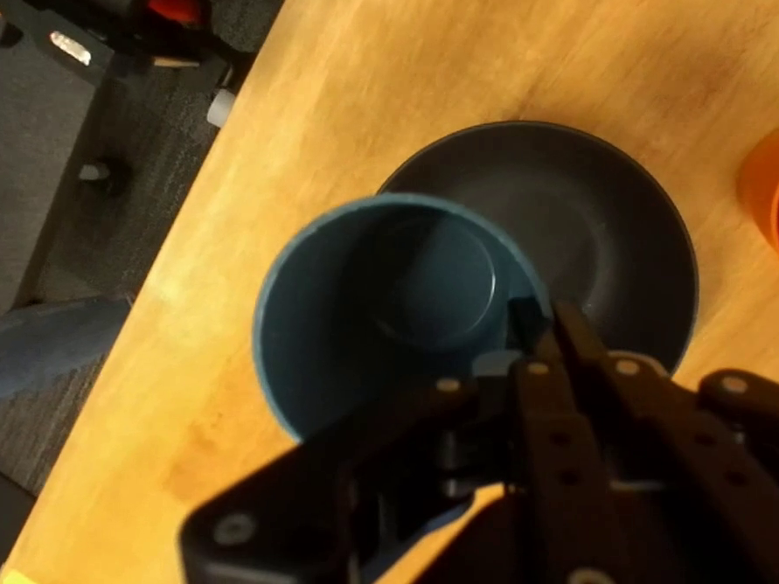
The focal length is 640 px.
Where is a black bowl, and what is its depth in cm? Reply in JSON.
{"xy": [533, 174], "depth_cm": 35.2}
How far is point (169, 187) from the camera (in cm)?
119.8
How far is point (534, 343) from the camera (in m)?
0.14
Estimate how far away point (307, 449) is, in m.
0.10
